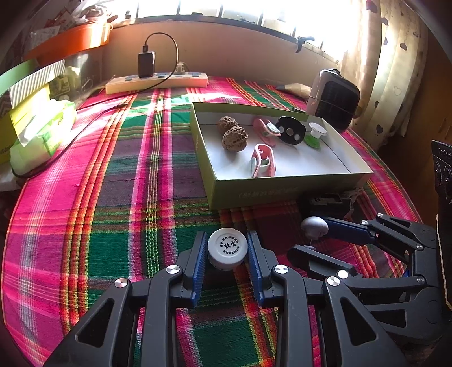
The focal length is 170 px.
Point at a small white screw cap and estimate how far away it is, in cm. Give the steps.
Location: (227, 248)
Edge pixels: (227, 227), (227, 270)
Span in the image = 270 - 227 = 43 px
Actual span: about 2.8 cm
Distance from the camera = focal length * actual span / span in the image = 170 * 2.8 / 43 = 11.1 cm
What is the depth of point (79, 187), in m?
0.132
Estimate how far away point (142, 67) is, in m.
0.296
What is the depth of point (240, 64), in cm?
48.2
